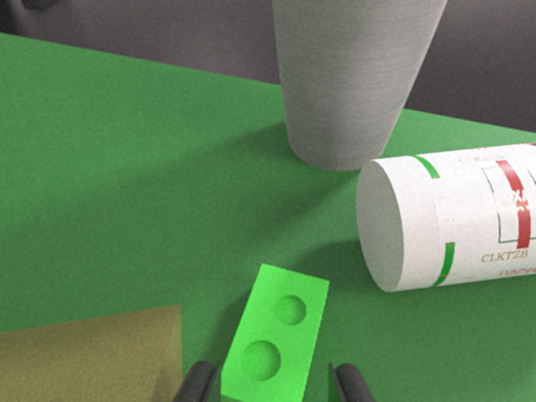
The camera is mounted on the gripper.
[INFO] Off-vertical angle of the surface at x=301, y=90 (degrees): 6
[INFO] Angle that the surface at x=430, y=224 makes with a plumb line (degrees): 51
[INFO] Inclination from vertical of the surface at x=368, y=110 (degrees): 6
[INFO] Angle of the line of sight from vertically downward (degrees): 41
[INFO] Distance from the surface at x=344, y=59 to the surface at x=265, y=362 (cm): 15
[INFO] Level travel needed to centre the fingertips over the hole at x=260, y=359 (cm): 2
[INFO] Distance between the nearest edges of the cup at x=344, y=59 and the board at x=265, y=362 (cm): 9
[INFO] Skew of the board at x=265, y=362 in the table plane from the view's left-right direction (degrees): 73
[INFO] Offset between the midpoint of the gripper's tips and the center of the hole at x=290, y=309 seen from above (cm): 4
